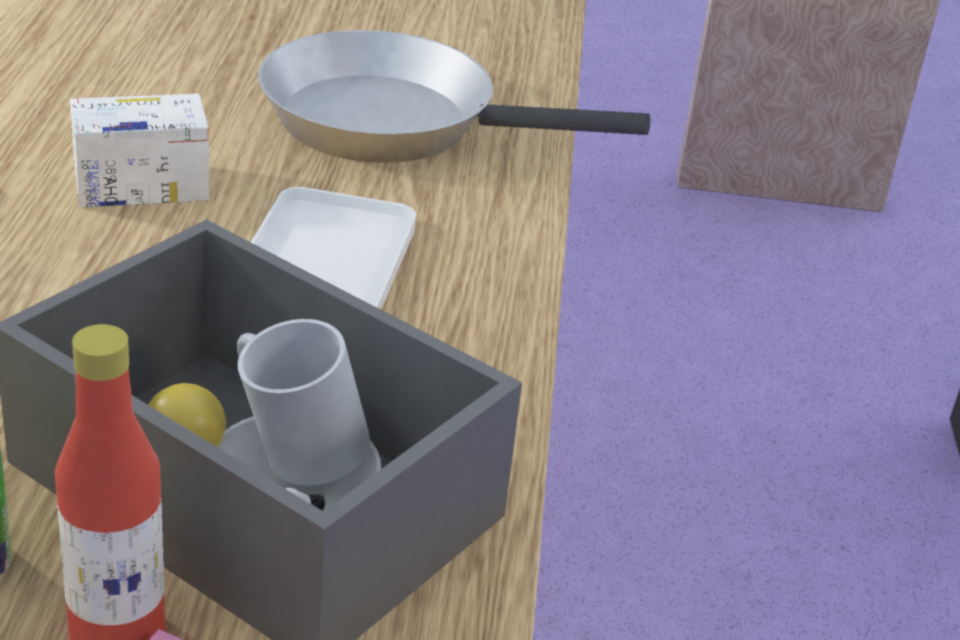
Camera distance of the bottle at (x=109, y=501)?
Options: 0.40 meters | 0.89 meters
0.89 meters
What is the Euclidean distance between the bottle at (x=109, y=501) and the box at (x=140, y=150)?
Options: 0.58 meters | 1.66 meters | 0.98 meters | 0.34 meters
0.58 meters
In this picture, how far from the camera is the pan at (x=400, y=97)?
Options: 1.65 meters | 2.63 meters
1.65 meters
